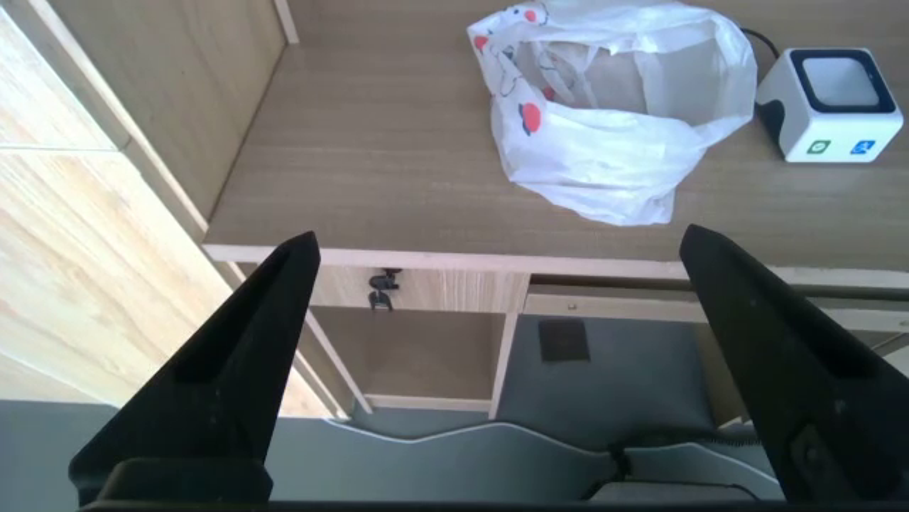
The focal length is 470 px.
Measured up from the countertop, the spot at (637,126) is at 96 mm.
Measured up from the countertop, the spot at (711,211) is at 0 mm.
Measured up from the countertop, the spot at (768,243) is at 0 mm.
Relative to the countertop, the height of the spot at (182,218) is 19 mm.
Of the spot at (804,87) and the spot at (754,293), the spot at (754,293) is higher.
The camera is 352 mm above the countertop.
